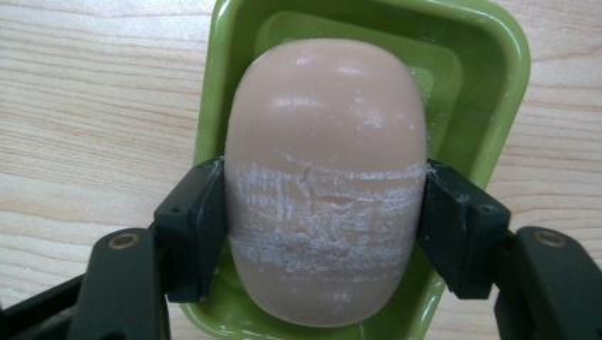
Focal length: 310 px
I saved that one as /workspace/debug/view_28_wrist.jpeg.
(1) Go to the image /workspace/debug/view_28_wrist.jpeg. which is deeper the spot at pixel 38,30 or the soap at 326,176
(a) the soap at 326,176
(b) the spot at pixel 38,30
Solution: b
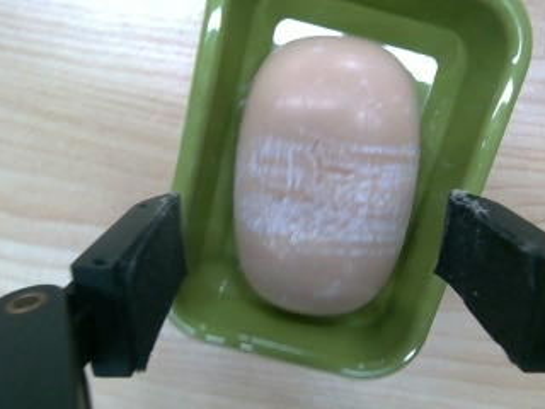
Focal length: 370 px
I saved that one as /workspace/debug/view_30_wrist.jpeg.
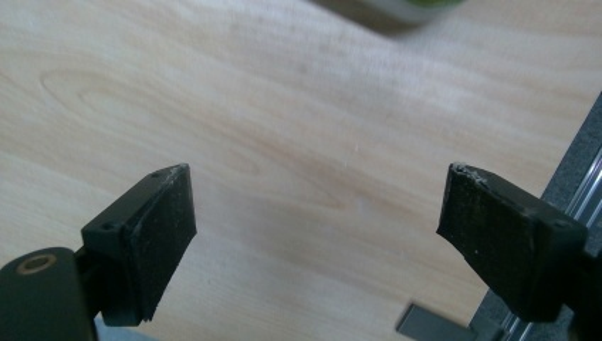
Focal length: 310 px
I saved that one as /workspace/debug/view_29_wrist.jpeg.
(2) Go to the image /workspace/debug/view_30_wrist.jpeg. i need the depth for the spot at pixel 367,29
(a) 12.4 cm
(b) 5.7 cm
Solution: a
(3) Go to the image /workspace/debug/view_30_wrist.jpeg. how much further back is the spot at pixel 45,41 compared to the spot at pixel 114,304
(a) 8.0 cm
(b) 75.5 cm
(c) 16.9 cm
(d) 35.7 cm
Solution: a
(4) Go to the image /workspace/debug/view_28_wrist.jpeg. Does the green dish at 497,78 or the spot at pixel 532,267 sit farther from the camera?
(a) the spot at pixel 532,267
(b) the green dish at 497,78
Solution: b
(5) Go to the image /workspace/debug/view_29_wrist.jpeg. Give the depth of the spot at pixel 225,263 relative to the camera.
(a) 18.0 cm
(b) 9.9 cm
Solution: a
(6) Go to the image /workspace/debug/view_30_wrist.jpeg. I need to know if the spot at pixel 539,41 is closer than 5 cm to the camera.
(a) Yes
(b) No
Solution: b
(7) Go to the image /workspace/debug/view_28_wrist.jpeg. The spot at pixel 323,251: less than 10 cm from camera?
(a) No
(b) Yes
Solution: b
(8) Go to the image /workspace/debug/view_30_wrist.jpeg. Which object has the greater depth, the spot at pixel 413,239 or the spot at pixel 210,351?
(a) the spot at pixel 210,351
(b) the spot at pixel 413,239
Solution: a
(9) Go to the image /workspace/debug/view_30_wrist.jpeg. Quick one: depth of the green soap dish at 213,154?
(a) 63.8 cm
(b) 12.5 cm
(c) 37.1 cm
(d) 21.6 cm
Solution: b
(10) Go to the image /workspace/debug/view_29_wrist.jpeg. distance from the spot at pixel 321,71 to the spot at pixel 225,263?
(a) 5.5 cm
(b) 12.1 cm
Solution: b
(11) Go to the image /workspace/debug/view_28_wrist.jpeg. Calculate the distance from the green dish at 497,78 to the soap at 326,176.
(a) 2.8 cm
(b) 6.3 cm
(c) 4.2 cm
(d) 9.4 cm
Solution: b
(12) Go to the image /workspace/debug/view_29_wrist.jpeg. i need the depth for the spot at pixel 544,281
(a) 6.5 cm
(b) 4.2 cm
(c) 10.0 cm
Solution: a
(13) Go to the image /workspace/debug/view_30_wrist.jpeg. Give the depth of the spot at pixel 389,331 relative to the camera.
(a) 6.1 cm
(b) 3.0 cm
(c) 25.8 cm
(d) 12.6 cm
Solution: d
